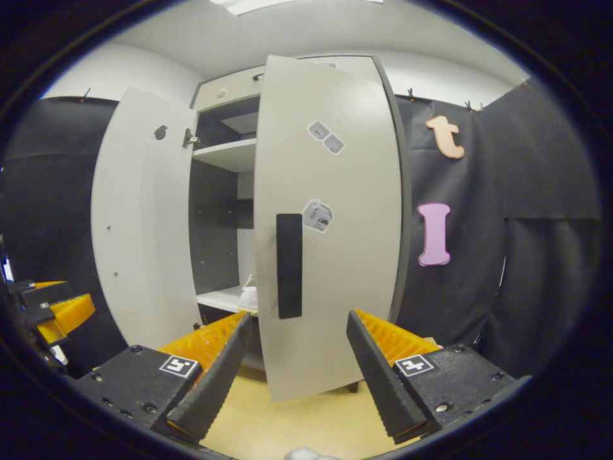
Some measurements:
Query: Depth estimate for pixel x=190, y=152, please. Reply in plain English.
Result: Somewhere near 431 millimetres.
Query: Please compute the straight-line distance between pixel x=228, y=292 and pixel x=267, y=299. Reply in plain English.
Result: roughly 386 millimetres
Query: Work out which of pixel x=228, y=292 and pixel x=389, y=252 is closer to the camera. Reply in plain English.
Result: The nearer one is pixel x=389, y=252.
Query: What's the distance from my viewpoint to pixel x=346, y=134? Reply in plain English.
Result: 297 millimetres, roughly.
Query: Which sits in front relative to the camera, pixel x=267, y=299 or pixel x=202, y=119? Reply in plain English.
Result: Pixel x=267, y=299 is the nearer one.
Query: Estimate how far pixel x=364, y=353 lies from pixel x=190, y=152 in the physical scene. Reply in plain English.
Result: ~567 millimetres
